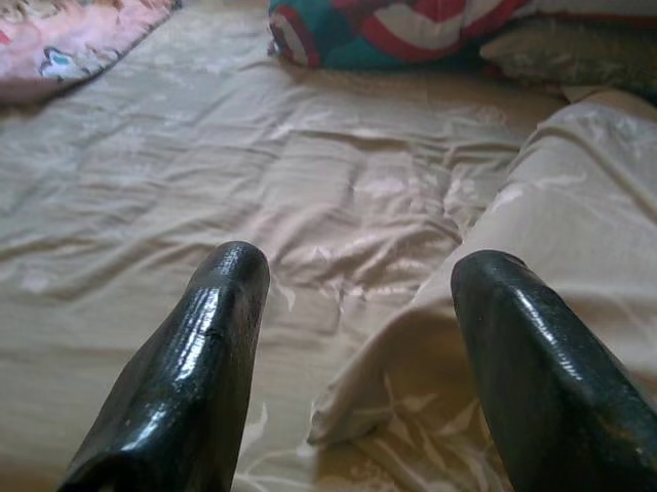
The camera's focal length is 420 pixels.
camera to pixel x=108, y=196 distance pls
Use cm. Digits only.

55.5

How far away does pixel x=474, y=233 sit from the point where this was shot? Use cm. Digits only.

44.6

Work out how far pixel x=575, y=198 is from the camera's viewpoint. Use cm. Digits only.

45.5

